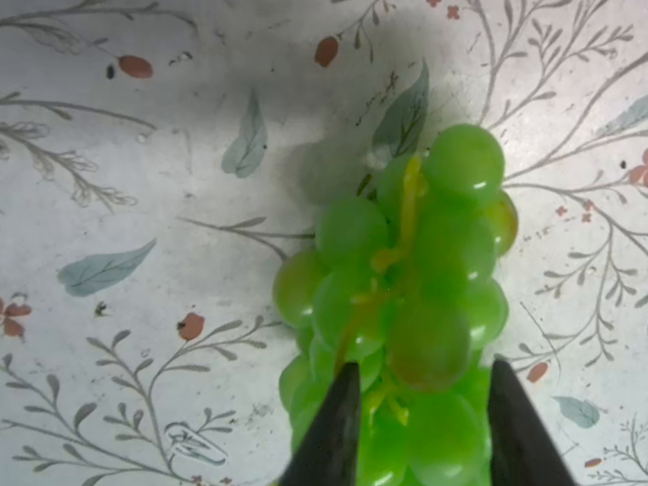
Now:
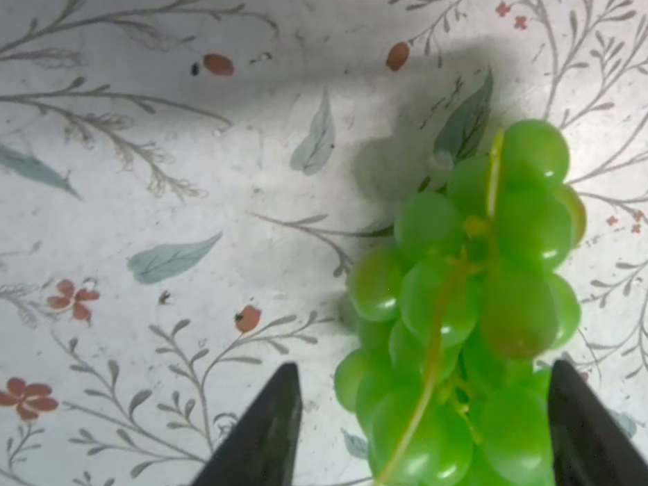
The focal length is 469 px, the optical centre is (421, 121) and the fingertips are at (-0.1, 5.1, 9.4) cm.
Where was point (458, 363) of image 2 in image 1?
[383, 371]
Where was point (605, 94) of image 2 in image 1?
[546, 83]
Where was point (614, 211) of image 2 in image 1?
[563, 201]
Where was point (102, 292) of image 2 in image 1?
[33, 306]
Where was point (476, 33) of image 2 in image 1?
[407, 24]
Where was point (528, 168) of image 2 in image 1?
[452, 185]
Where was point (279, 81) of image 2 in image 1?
[202, 82]
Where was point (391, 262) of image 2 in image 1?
[312, 274]
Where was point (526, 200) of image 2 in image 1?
[446, 220]
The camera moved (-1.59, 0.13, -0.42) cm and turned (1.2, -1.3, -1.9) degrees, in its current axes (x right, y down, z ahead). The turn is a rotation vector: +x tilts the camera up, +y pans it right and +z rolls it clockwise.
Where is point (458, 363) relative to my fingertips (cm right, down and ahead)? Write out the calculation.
In image 1: (383, 371)
Lens distortion: small
Corrected for the turn = (383, 371) rotated by (-1.2, 1.3, 1.9) degrees = (385, 382)
Parallax in x = 385 − 458 = -73 px
Pixels from centre = 385 − 421 = -36 px
Depth = (focal length × move right − pixels from centre × move ahead) / parallax = (469 × (-1.59) − (-36) × (-0.42)) / (-73) = (-745.71 − 15.12) / (-73) = -760.83 / (-73) = 10.4 cm
Right of the camera ≈ 0.8 cm
Down from the camera ≈ 5.0 cm
Offset = (right, down, depth) − fingertips = (0.8, 5.0, 10.4) − (-0.1, 5.1, 9.4) = (0.9, -0.1, 1.0) cm
Between the fingers? maybe
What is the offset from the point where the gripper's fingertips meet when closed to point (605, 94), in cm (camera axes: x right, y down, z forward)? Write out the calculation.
In image 1: (546, 83)
Lens distortion: small
Corrected for the turn = (546, 83) rotated by (-1.2, 1.3, 1.9) degrees = (558, 97)
Parallax in x = 558 − 605 = -47 px
Pixels from centre = 558 − 421 = 137 px
Depth = (focal length × move right − pixels from centre × move ahead) / parallax = (469 × (-1.59) − 137 × (-0.42)) / (-47) = (-745.71 − (-57.54)) / (-47) = -688.17 / (-47) = 14.6 cm
Right of the camera = (x − centre x) × depth / focal length = (605 − 421) × 14.6 / 469 = 5.7 cm
Down from the camera = (y − centre y) × depth / focal length = (94 − 121) × 14.6 / 469 = -0.8 cm
Offset = (right, down, depth) − fingertips = (5.7, -0.8, 14.6) − (-0.1, 5.1, 9.4) = (5.8, -5.9, 5.2) cm
Between the fingers? no
